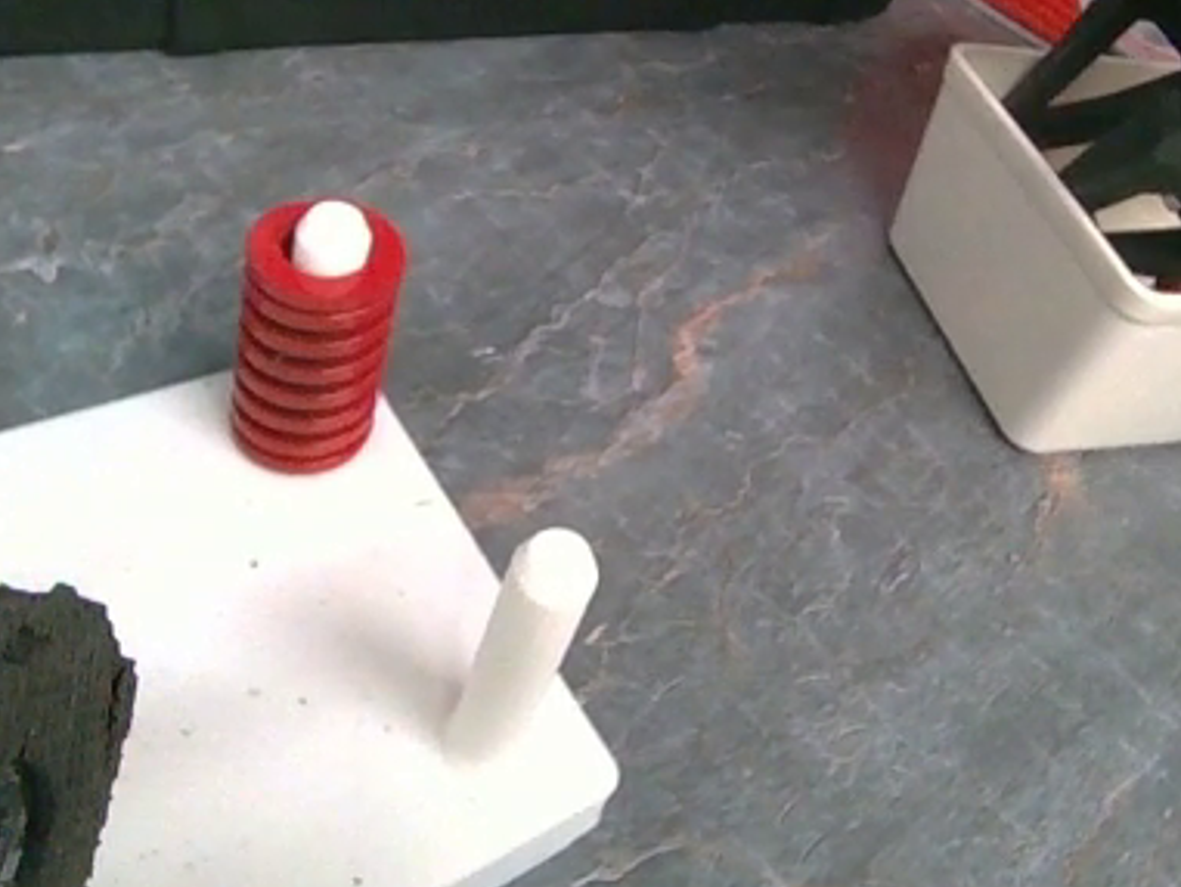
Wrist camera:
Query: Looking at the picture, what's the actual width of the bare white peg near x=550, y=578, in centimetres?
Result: 1.3cm
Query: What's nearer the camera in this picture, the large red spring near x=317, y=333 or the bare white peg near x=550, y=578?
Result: The bare white peg
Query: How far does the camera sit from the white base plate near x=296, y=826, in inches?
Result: 8.2in
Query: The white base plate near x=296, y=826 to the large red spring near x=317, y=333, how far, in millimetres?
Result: 88mm
